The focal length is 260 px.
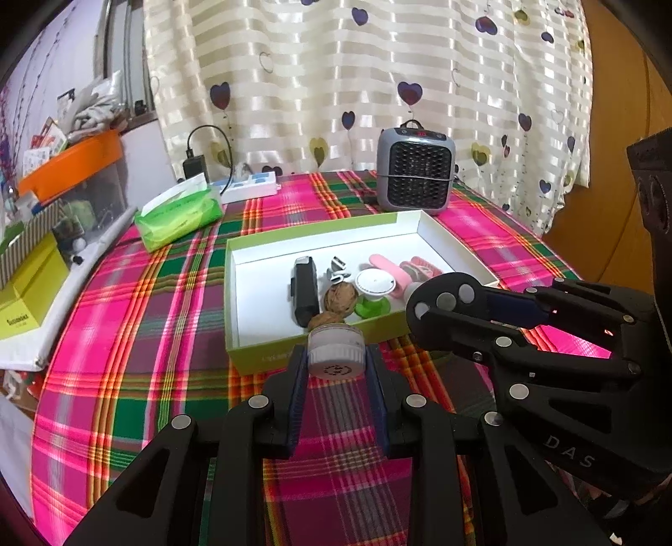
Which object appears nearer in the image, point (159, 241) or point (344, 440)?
point (344, 440)

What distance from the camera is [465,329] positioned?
106mm

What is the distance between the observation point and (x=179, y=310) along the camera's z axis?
0.230 metres

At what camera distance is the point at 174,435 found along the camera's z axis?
0.056 meters

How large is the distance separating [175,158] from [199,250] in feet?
1.064

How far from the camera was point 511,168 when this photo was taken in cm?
68.7

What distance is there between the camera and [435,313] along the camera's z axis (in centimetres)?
12.0

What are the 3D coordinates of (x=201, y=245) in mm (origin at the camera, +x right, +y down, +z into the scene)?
(-184, -55, 318)

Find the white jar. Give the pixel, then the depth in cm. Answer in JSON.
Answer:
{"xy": [335, 351], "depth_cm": 10.8}

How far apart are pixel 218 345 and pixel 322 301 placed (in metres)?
0.100

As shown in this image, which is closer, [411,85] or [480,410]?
[480,410]

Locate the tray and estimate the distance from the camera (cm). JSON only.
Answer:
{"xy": [269, 361], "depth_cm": 17.6}

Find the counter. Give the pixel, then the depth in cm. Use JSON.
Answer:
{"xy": [139, 349], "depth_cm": 19.0}

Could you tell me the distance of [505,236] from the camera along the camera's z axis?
0.349m

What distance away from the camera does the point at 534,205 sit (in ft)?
2.279

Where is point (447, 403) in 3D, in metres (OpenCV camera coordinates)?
(0.081, 0.086, 0.163)

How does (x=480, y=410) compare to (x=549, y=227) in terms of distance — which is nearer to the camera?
(x=480, y=410)

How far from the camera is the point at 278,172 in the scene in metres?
0.531

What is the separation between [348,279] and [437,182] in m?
0.211

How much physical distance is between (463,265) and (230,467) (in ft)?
0.901
